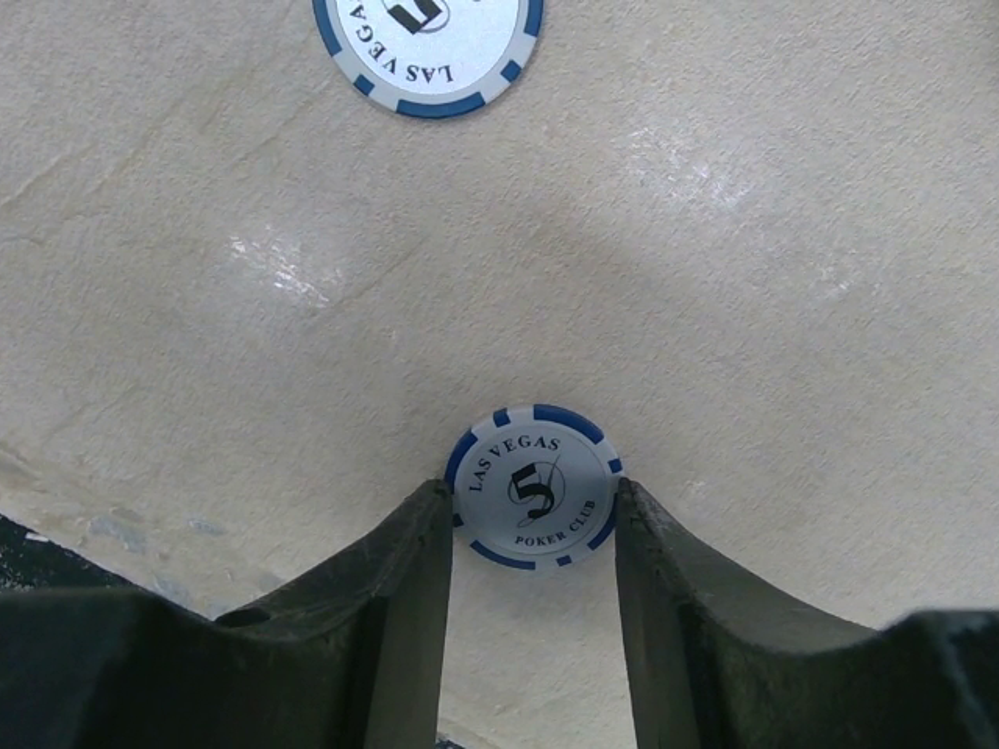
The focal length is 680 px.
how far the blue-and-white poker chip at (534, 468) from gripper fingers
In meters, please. 0.008
